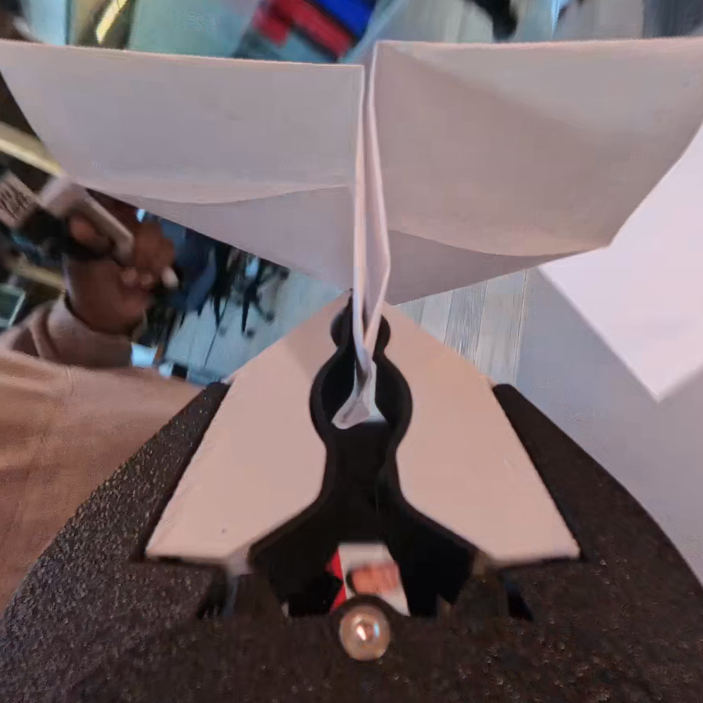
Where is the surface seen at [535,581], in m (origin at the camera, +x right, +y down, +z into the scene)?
(0.025, 0.031, 0.061)

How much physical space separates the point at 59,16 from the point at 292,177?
622.9cm

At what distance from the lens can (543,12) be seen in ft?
6.106

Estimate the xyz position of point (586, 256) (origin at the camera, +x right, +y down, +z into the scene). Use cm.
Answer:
(23.6, -9.7, 44.0)

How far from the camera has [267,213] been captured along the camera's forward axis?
0.124m

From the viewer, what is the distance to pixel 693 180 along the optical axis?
1.239 feet

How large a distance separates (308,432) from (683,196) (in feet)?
1.464

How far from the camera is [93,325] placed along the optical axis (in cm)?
40.2

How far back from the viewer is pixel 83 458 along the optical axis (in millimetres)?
289

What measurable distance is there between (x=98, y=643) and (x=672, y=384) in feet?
1.296

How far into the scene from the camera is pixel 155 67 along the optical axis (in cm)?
9.7

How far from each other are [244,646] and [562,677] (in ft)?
0.114

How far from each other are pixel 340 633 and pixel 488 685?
0.055 ft

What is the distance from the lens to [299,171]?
11.4 centimetres

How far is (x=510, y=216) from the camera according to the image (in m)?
0.123

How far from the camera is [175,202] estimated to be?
123 millimetres

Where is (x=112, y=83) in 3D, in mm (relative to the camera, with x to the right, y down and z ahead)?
(-54, -61, 101)
